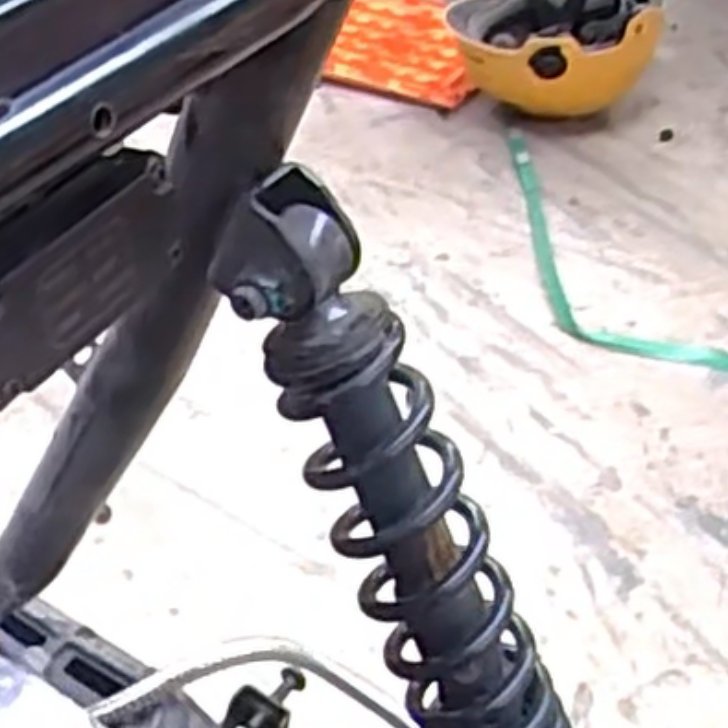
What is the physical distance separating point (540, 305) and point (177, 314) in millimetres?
879

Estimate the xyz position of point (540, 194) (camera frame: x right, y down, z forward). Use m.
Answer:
(0.203, -0.195, 1.384)

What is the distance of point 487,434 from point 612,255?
0.33 meters

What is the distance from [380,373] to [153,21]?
0.14 meters

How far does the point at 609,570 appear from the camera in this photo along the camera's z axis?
3.132 feet

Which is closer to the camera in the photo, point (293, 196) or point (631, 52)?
point (293, 196)

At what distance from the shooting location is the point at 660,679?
88.3 cm

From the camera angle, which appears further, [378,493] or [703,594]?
[703,594]

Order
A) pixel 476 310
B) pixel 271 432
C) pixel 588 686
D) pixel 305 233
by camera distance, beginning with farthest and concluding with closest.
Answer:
pixel 476 310, pixel 271 432, pixel 588 686, pixel 305 233

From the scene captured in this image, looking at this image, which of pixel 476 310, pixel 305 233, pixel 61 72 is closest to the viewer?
pixel 61 72

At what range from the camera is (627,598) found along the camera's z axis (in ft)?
3.07

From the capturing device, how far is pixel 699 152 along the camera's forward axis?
1.49 meters

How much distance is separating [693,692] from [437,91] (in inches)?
36.52

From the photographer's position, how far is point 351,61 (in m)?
1.61

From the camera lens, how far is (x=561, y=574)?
3.113ft

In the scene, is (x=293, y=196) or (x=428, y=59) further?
(x=428, y=59)

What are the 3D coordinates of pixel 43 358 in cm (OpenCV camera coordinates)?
(-6.0, -0.1, 22.3)

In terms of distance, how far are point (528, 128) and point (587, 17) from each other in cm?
16.1

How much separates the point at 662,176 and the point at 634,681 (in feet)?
2.40

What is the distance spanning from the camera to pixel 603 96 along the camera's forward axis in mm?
1491

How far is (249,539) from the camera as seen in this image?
3.214 feet

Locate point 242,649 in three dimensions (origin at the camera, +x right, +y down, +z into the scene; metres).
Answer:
(-0.061, 0.142, 0.598)

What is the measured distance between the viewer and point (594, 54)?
1.43 meters
